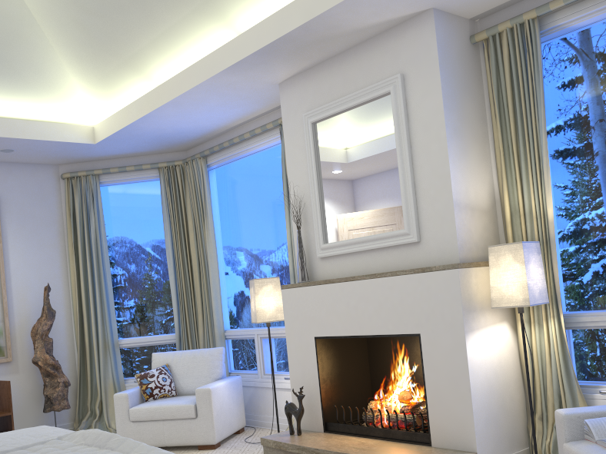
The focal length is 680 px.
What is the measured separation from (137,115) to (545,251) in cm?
318

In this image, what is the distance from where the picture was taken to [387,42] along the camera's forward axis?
3954mm

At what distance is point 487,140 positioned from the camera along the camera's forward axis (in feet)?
12.7

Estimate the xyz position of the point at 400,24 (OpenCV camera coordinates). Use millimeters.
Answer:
(541, -1124, 3887)

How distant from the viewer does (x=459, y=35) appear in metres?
3.83

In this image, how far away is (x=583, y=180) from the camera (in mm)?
3547

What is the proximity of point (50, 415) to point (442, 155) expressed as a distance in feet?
14.3

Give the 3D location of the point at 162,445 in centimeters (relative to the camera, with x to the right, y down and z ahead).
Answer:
(-104, 162, 493)

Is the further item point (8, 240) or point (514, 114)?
point (8, 240)

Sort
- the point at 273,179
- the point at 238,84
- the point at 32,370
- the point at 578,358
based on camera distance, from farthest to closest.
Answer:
the point at 32,370, the point at 273,179, the point at 238,84, the point at 578,358

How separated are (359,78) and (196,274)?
2739mm

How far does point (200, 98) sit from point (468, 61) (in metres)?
1.93

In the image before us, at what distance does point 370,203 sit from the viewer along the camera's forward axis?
13.3ft

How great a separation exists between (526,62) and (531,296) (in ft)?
4.15

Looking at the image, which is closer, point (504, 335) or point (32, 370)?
point (504, 335)

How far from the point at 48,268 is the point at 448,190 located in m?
4.09

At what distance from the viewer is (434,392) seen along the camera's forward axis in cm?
356

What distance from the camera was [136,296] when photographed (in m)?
6.35

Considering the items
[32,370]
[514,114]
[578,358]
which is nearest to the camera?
[578,358]

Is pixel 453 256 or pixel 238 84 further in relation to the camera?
pixel 238 84

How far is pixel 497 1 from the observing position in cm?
371

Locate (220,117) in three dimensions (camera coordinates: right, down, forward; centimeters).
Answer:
(-64, -85, 538)

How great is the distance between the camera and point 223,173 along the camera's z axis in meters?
6.07
